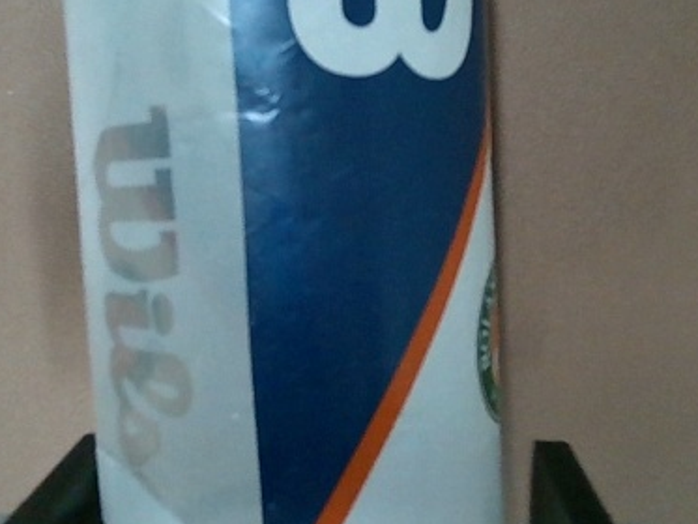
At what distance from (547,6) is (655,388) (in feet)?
0.32

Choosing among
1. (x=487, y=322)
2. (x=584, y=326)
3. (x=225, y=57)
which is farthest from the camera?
(x=584, y=326)

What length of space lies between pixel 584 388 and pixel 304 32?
12.0 centimetres

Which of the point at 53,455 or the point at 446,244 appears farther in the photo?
the point at 53,455

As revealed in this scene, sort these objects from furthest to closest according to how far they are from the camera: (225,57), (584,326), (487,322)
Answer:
(584,326) → (487,322) → (225,57)

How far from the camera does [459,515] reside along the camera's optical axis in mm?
118

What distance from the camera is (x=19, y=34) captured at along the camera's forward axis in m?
0.17

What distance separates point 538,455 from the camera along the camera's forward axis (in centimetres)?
14.5

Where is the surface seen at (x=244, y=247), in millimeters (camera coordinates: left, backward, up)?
(14, -101, 2)

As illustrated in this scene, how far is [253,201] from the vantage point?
100 mm

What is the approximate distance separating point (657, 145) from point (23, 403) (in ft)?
0.55

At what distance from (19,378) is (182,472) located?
0.09 meters

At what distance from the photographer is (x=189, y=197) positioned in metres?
0.10

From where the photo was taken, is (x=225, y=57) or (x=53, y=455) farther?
(x=53, y=455)

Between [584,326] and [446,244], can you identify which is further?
[584,326]

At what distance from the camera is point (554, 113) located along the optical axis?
0.555 feet

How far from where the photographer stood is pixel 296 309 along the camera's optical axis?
0.10 meters

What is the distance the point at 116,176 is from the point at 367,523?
0.205ft

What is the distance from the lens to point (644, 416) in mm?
178

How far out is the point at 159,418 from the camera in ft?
0.36

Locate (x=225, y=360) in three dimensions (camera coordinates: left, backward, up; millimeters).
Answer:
(17, -104, -14)

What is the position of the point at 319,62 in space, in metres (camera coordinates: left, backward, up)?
(0.004, -0.098, 0.027)
